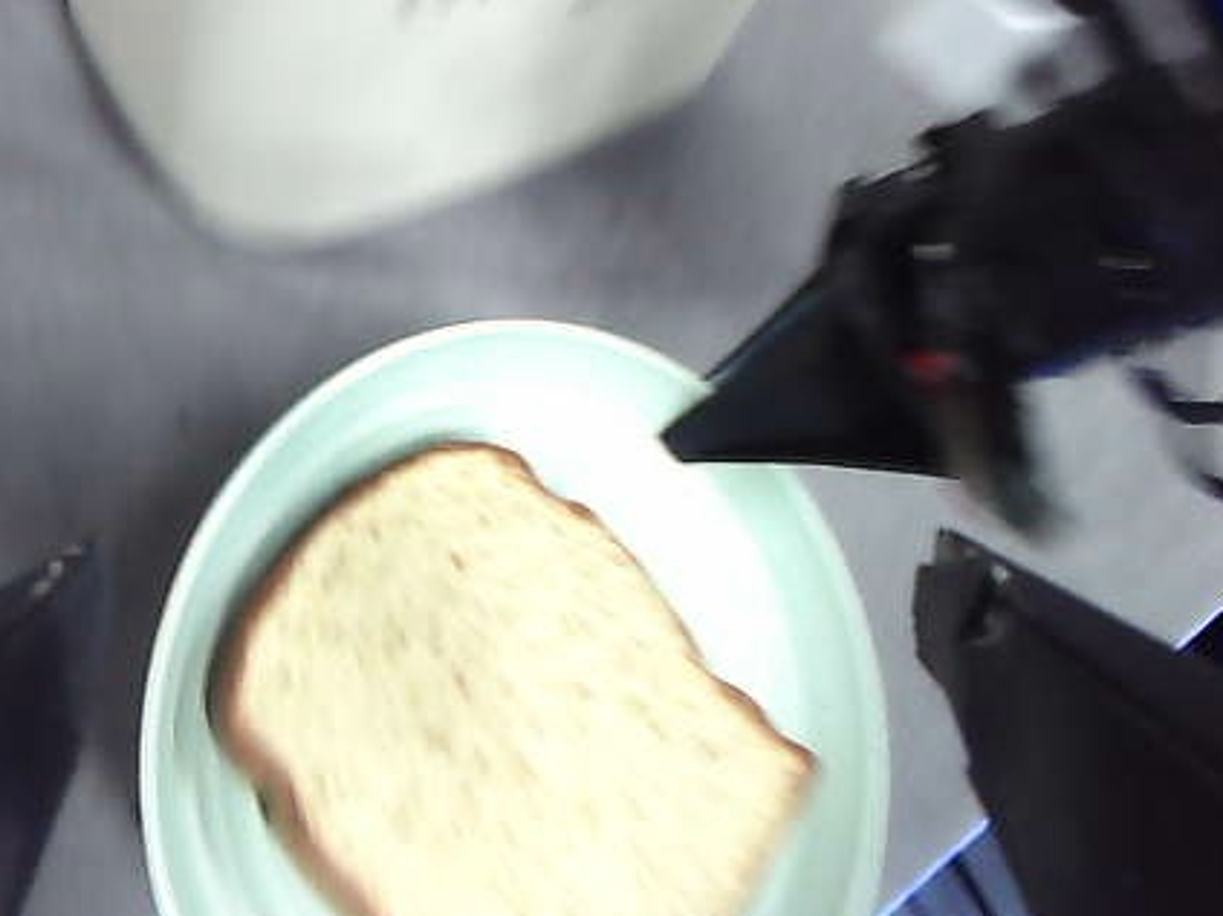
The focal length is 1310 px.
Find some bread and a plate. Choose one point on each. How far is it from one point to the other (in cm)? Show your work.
Bread: at (487, 738), depth ≈ 29.8 cm
Plate: at (732, 541), depth ≈ 39.0 cm
Offset across the image ≈ 7.6 cm
Depth offset = 39.0 - 29.8 = 9.2 cm
Straight-line distance = sqrt(offset across the image^2 + depth offset^2) = sqrt(7.6^2 + 9.2^2) = 11.9 cm
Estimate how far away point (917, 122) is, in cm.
60.2
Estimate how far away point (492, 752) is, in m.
0.297
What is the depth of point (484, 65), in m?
0.412
